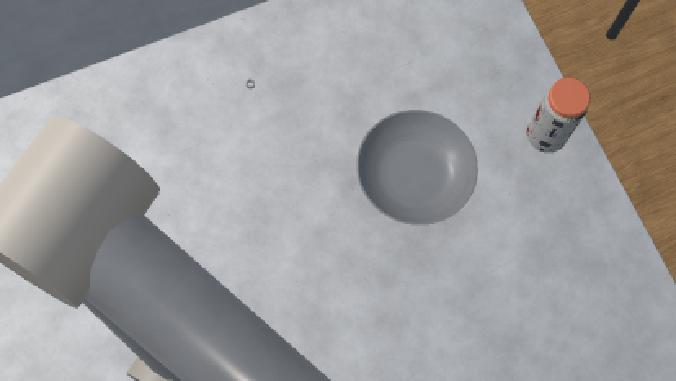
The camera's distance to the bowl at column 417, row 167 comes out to 1.55 metres.
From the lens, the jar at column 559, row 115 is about 1.44 metres away.
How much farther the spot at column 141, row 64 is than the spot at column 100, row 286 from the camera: 0.79 metres.
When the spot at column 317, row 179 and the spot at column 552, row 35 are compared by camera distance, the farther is the spot at column 552, row 35.
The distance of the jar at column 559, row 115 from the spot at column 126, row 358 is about 0.68 metres.
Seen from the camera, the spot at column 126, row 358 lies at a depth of 1.45 metres.
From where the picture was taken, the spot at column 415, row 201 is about 1.53 metres away.
